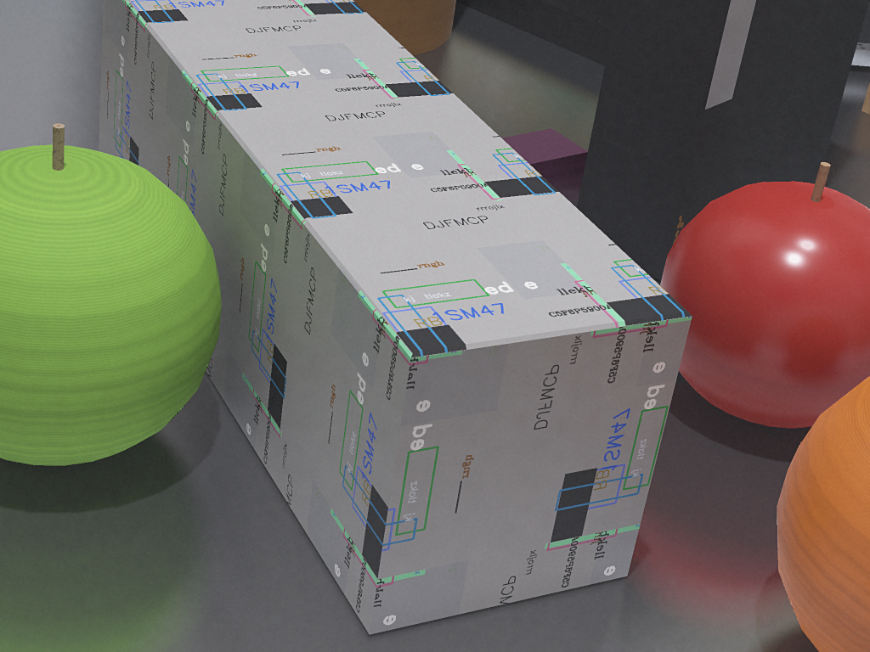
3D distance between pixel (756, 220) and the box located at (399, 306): 0.125 m
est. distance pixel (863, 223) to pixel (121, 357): 0.190 m
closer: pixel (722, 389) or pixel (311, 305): pixel (311, 305)
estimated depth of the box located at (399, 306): 0.330 m
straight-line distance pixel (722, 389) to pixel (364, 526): 0.119 m
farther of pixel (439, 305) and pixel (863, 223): pixel (863, 223)
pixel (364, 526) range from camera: 0.347 m
